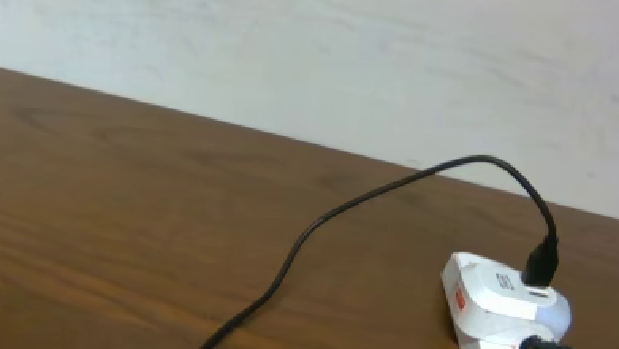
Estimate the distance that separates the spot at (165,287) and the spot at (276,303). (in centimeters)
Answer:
~7.7 centimeters
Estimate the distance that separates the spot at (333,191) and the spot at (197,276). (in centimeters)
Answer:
~19.5 centimeters
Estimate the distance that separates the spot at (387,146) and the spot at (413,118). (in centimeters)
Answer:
~4.5 centimeters
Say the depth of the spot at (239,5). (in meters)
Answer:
Maybe 0.562 meters.
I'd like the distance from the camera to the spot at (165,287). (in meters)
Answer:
0.338 meters, roughly.
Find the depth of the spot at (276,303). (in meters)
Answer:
Depth: 0.349 meters.
